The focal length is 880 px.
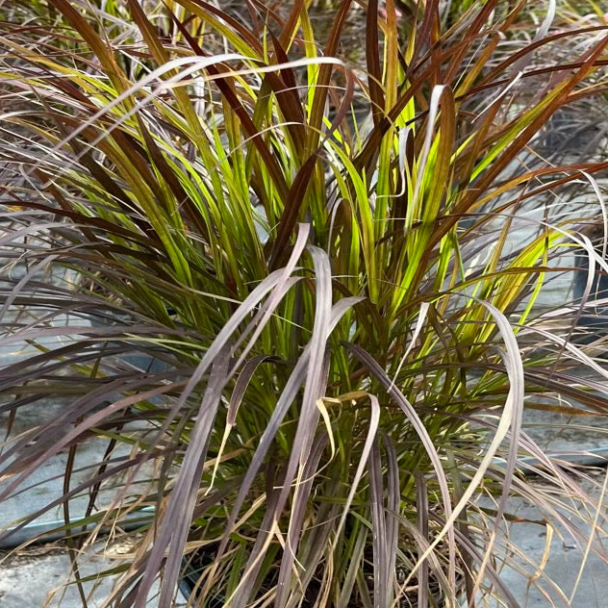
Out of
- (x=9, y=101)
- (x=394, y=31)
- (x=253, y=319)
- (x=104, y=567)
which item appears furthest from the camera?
(x=104, y=567)

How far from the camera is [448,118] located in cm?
80

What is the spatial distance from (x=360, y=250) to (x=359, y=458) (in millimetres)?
226

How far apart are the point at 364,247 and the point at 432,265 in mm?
124

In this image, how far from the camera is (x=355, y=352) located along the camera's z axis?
0.83m

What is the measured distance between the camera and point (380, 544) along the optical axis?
0.78 metres

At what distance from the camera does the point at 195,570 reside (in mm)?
1014

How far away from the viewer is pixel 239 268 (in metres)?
0.91

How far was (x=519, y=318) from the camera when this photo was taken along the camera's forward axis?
109cm

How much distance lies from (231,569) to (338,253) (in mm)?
373

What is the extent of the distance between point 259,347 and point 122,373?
0.20 meters

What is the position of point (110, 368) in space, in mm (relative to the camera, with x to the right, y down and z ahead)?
(-243, 82, 1102)

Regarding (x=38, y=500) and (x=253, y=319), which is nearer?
(x=253, y=319)

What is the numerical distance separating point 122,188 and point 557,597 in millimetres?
966

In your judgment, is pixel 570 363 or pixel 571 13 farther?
pixel 571 13

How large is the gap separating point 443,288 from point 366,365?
0.84ft

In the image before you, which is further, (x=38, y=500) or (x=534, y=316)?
(x=38, y=500)

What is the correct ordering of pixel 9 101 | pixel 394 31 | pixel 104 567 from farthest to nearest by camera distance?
pixel 104 567
pixel 9 101
pixel 394 31

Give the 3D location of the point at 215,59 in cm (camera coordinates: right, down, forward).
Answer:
(-7, -18, 67)

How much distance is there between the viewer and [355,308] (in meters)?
0.88

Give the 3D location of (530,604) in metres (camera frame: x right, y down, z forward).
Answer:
(0.36, 0.48, 1.39)

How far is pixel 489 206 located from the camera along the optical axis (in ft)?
6.87

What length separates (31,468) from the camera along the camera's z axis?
0.80 m
